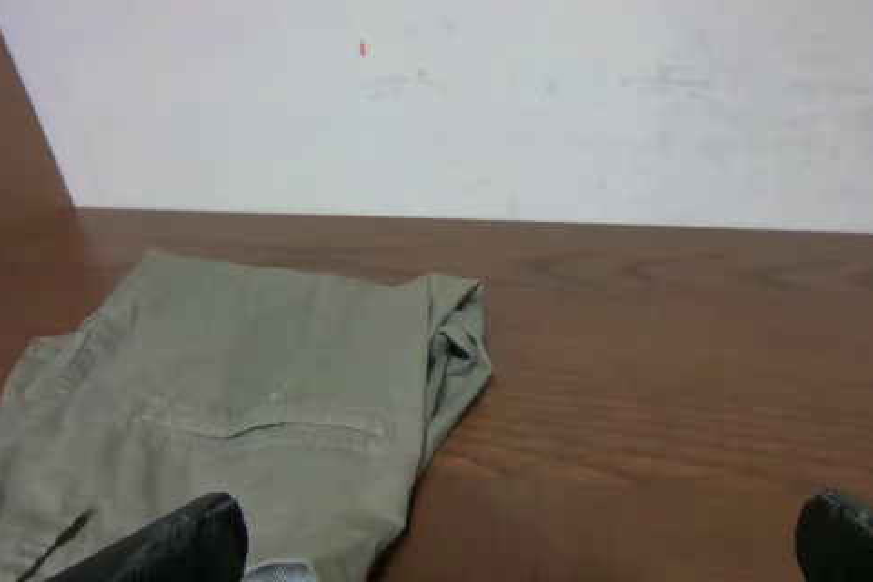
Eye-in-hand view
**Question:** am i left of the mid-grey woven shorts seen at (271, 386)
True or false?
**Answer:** false

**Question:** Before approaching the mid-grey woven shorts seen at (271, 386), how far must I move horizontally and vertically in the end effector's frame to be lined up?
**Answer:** left 14.3 centimeters, down 11.1 centimeters

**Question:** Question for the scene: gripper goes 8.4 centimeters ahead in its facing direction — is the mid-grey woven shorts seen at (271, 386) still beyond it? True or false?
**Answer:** true

